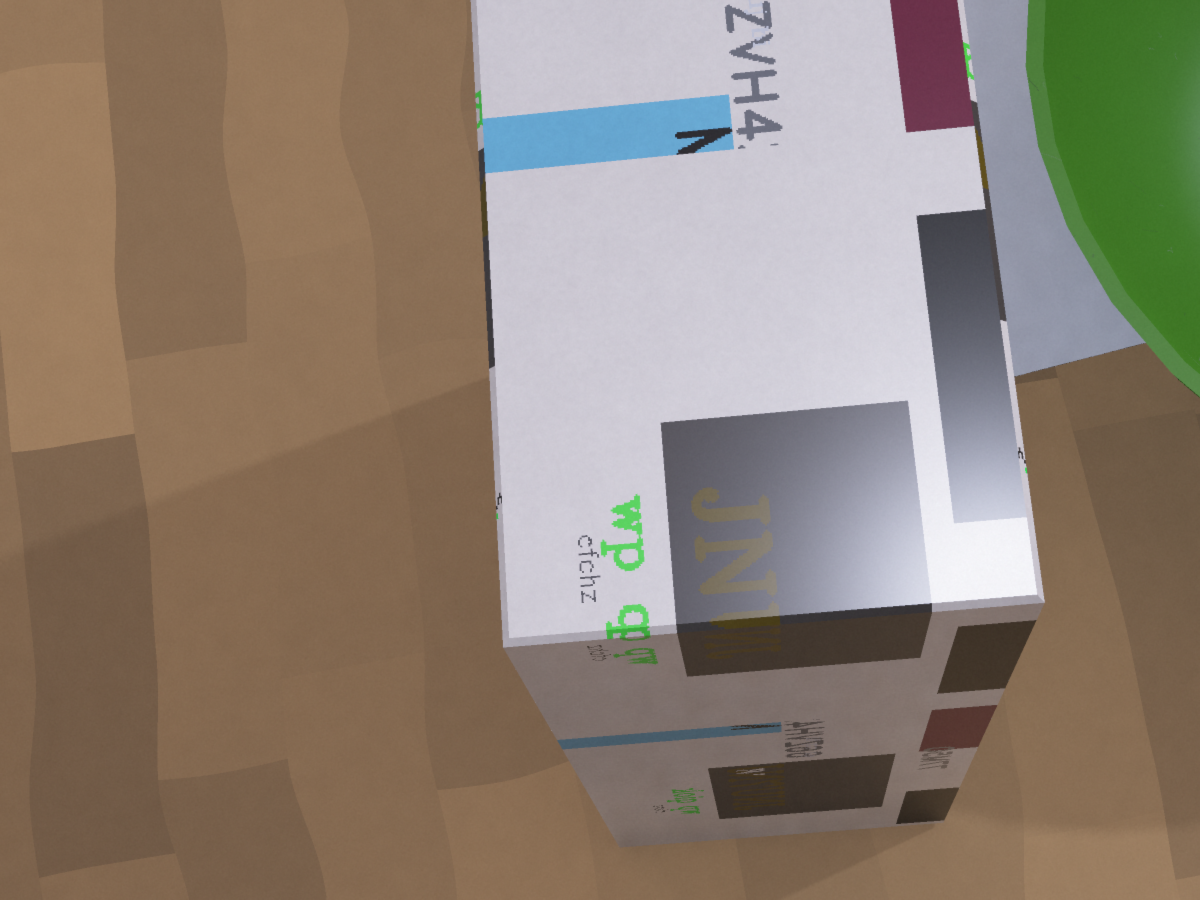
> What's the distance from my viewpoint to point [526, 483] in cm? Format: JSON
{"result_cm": 23.4}
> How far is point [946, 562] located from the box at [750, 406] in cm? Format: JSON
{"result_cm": 2.8}
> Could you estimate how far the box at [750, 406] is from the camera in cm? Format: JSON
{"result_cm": 23.5}
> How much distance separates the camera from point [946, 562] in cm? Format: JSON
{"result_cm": 22.7}
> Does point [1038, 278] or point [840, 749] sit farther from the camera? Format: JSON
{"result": "point [1038, 278]"}
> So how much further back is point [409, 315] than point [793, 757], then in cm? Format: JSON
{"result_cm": 11.5}
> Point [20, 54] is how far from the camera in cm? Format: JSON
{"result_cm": 44.7}
